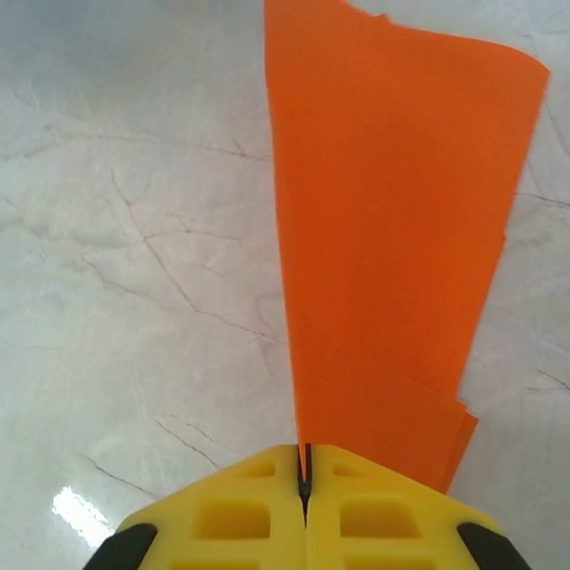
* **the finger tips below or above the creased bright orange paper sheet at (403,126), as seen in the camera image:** Below.
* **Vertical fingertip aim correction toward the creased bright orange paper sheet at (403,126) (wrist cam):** Up.
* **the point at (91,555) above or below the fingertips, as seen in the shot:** Below.
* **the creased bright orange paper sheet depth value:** 5.4 inches.
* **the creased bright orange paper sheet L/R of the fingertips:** Right.
